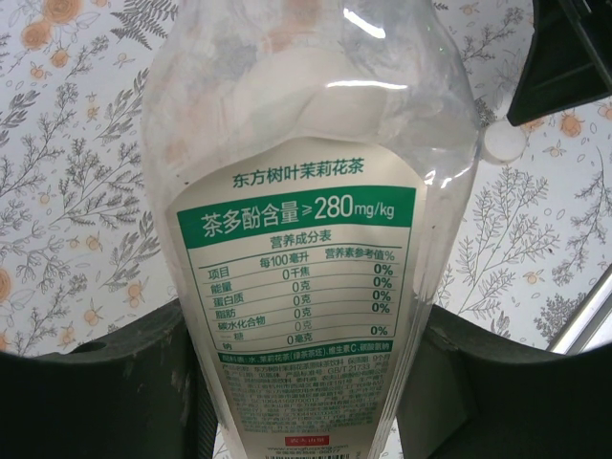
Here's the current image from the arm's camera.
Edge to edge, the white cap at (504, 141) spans 39 millimeters.
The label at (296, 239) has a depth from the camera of 75 millimeters.
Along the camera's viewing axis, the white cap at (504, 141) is 342 millimeters out.
